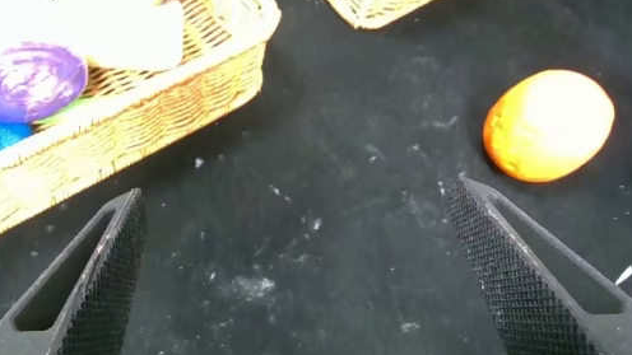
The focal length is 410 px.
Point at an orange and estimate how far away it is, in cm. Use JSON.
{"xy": [548, 122], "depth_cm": 25.9}
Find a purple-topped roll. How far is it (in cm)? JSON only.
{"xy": [15, 70], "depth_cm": 20.8}
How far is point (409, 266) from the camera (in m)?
0.275
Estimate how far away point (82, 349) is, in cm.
8.1
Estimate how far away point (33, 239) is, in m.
0.246
